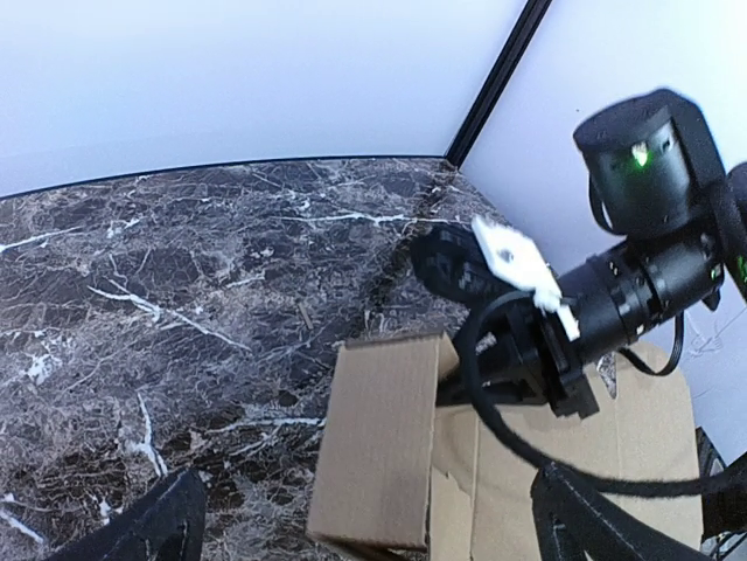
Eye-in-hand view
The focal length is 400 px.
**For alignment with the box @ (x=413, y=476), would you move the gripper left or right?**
right

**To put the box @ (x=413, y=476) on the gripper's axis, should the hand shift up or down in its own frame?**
down

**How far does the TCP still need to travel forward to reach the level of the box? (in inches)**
2.2

